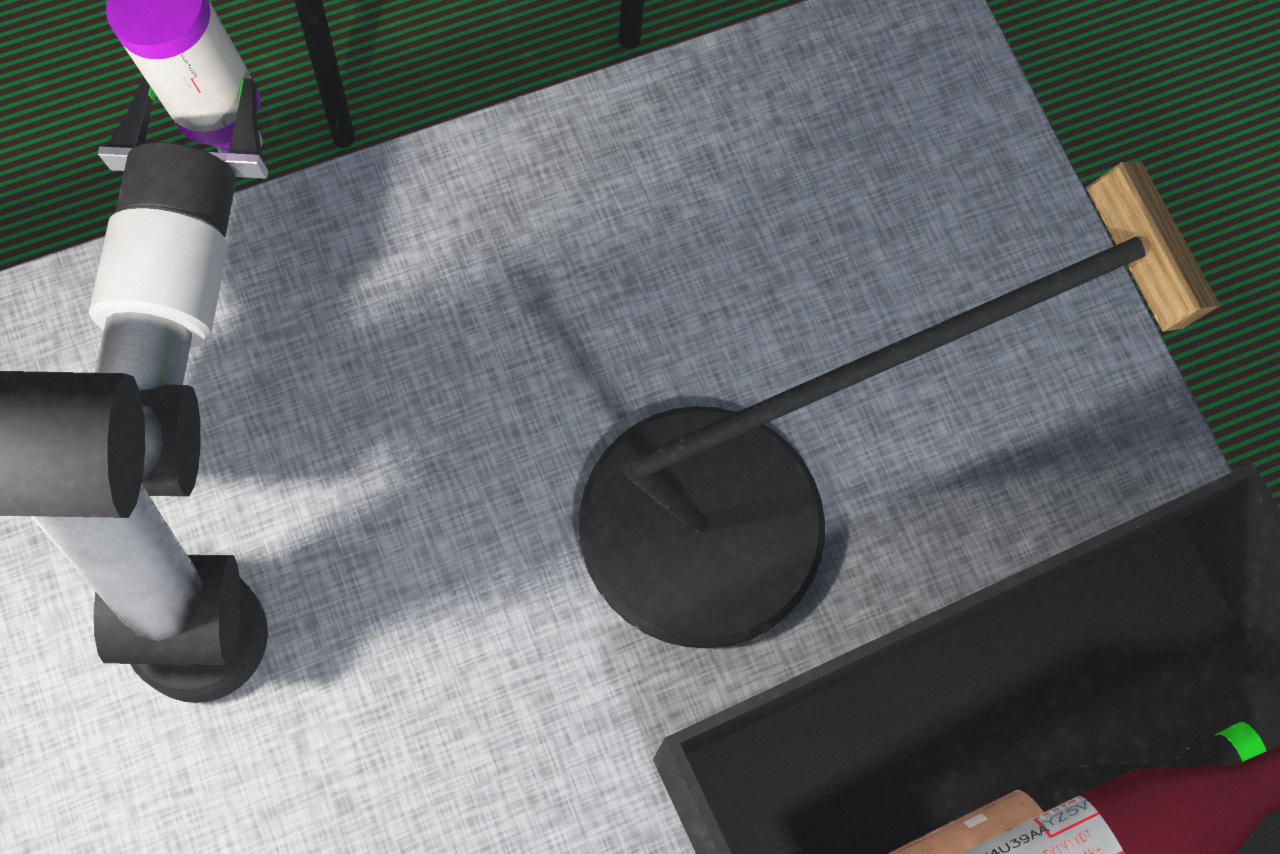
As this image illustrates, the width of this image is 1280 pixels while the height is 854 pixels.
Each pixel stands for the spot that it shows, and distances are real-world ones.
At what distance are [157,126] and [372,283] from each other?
3.283 ft

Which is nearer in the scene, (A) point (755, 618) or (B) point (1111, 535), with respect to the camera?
(B) point (1111, 535)

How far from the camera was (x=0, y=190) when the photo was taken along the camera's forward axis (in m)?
1.993

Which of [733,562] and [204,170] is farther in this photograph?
[733,562]

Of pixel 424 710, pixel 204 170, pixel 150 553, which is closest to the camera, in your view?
pixel 150 553

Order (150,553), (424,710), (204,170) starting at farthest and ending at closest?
(424,710), (204,170), (150,553)

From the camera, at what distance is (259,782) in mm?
1049

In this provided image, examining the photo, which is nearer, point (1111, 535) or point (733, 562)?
point (1111, 535)

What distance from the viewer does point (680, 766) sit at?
3.107 feet

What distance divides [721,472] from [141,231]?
0.399 meters

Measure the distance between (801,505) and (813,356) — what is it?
0.114 m

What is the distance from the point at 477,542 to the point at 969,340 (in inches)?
14.59

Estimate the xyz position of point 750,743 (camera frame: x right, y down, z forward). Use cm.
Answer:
(7.1, 20.4, 106.9)

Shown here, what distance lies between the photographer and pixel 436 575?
1094 mm

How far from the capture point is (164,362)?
96.2cm

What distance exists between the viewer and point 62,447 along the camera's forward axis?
712mm

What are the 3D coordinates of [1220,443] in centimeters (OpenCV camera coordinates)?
(69.1, 2.0, 197.6)

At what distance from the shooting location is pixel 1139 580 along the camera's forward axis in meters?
1.115

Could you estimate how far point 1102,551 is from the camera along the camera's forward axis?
3.446 ft

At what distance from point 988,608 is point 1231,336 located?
109.8 cm

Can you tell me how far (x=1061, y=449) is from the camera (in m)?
1.143

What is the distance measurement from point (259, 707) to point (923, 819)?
1.413 feet

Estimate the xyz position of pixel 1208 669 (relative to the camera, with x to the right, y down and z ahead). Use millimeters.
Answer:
(376, 160, 1099)
